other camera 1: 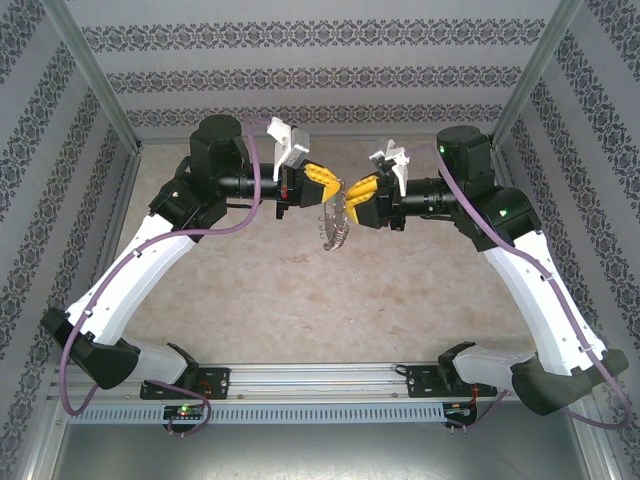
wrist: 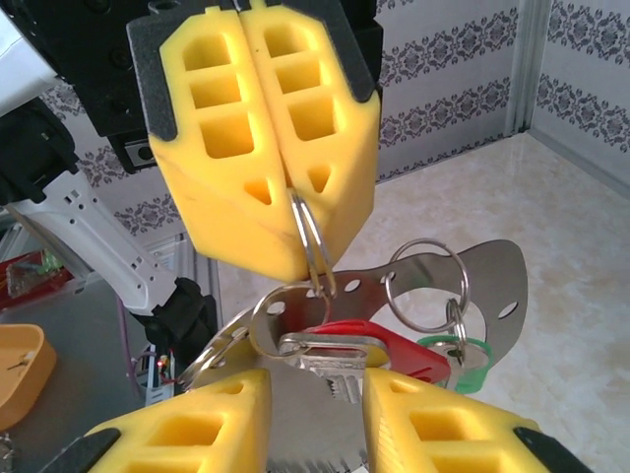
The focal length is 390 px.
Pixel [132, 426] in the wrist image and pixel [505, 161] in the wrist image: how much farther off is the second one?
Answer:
71.6 centimeters.
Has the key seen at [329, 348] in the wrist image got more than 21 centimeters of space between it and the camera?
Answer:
No.
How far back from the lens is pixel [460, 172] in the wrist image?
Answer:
78.7 centimeters.
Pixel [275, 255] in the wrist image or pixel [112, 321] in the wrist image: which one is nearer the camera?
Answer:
Pixel [275, 255] in the wrist image.
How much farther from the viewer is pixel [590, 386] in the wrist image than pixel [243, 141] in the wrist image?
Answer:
36.7 centimeters.
